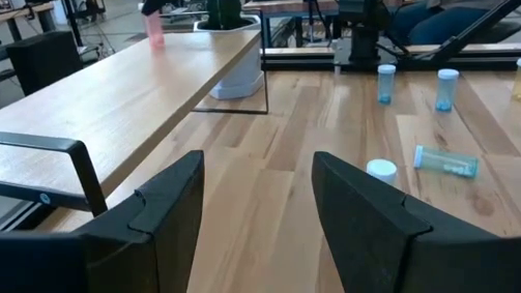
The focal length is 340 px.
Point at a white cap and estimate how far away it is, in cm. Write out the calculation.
Pixel: (380, 168)
Edge pixels: (369, 162), (394, 175)
Span in pixels = sqrt((394 - 369)^2 + (175 - 162)^2) = 28 px
Physical span ≈ 2.5 cm
Distance = focal length * physical span / span in pixels = 340 * 2.5 / 28 = 30.4 cm
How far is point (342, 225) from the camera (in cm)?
8.5
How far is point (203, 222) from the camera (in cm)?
36.7
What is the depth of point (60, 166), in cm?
22.5
